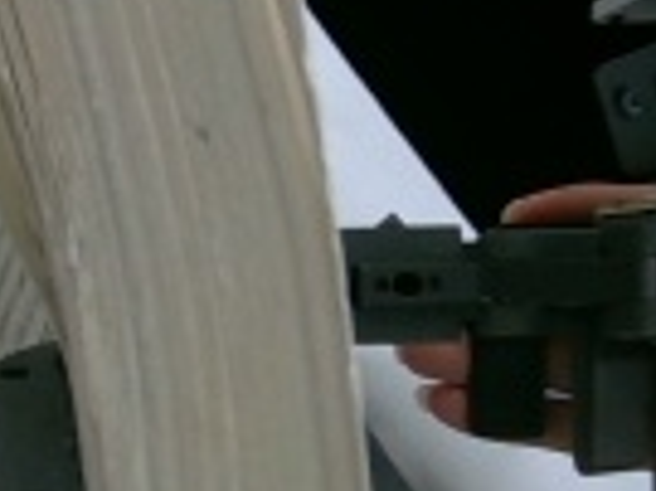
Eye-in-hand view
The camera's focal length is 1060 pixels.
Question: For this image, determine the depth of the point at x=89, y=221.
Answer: About 3.0 in.

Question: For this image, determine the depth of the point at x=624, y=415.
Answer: About 9.9 in.

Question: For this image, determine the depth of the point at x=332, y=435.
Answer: About 2.8 in.

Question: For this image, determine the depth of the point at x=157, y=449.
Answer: About 2.8 in.

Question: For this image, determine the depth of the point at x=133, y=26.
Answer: About 3.0 in.

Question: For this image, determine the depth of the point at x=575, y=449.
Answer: About 9.8 in.

